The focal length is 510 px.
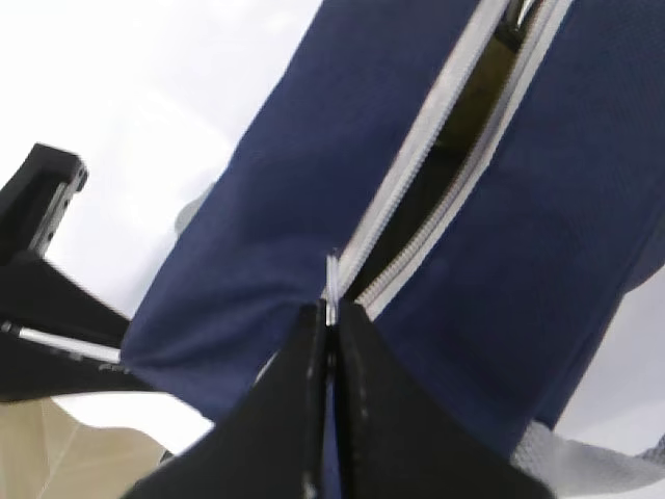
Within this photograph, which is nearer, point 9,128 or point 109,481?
point 9,128

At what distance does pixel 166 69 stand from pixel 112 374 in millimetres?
318

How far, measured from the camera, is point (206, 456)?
0.210 ft

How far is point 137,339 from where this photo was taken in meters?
0.179

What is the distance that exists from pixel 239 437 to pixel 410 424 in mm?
24

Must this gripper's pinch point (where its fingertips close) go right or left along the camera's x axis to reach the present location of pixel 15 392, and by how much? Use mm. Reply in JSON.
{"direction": "left", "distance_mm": 117}

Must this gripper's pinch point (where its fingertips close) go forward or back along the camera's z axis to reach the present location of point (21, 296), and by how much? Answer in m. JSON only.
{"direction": "forward", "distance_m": 0.066}

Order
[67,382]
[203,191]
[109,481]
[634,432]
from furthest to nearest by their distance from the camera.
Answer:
1. [109,481]
2. [203,191]
3. [634,432]
4. [67,382]

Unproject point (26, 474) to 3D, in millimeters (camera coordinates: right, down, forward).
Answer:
(-821, 649, 1363)

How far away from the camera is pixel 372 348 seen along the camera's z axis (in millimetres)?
95

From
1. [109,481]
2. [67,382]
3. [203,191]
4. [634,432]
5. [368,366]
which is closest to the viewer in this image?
[368,366]

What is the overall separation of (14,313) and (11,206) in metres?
0.048

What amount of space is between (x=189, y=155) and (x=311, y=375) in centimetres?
36.1

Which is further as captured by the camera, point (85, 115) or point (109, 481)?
point (109, 481)

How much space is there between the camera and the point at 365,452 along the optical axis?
6.5 centimetres

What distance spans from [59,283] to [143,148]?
0.258 meters

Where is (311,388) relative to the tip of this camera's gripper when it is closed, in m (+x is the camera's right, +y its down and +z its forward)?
(-0.003, 0.000, -0.039)

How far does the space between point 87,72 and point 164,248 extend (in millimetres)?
183

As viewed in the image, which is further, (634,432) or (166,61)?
(166,61)

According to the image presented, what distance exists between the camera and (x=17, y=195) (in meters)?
0.209

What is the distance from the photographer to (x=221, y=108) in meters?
0.416

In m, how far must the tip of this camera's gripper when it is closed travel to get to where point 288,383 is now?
0.038

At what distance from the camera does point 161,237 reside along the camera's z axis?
412 mm

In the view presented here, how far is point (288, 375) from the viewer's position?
0.281 feet

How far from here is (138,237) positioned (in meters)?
0.417

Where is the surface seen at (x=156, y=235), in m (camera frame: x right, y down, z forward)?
(-0.144, 0.004, 0.413)

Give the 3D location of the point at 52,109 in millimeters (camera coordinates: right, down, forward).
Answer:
(-254, -109, 462)
